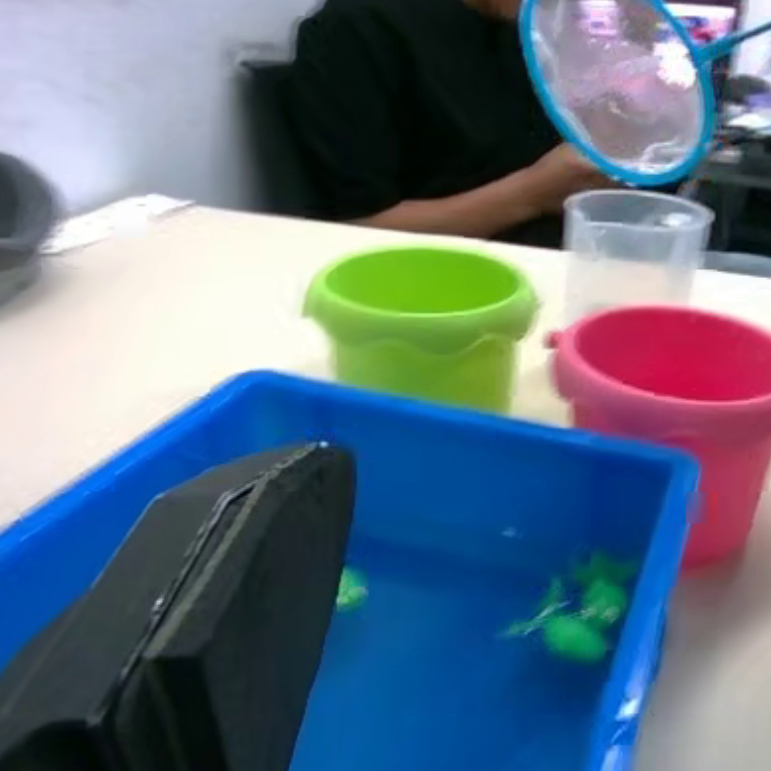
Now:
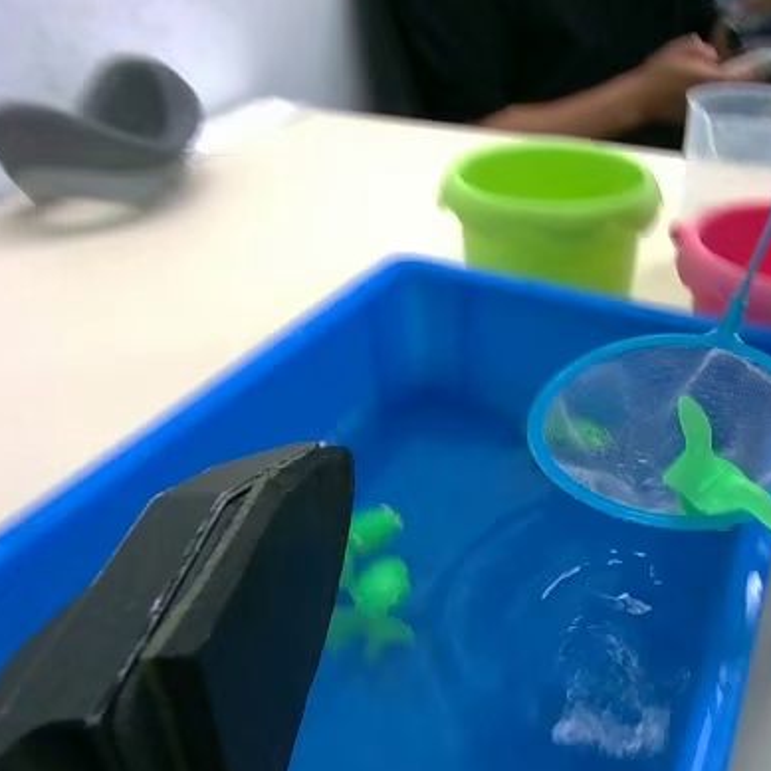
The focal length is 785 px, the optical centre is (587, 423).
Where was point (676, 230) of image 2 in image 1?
[554, 340]
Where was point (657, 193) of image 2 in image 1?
[533, 301]
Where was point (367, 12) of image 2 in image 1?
[253, 110]
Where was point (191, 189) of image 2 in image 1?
[45, 291]
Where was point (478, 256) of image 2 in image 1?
[342, 370]
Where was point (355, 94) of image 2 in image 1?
[244, 189]
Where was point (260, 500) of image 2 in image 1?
on the gripper
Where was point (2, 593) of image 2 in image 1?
out of view
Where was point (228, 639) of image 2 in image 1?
on the gripper
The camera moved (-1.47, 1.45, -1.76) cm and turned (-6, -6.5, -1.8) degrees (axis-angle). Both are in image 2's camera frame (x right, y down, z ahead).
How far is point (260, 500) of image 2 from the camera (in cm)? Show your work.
In image 1: it moves with the camera, so can't triangulate
Depth ~ 6.9 cm
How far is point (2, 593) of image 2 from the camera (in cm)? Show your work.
In image 1: out of view, so can't triangulate
Depth ~ 19.5 cm
